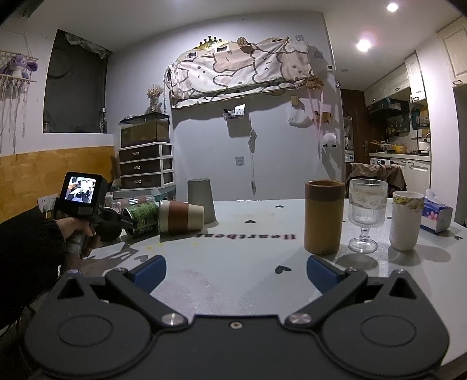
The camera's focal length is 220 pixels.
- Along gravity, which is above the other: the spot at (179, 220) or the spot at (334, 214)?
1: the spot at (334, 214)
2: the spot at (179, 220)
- 1
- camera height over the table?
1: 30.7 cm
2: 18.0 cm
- 2
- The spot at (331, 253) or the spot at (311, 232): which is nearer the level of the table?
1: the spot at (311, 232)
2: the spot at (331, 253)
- 2
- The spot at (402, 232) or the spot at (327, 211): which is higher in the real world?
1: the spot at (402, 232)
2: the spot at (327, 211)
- 2
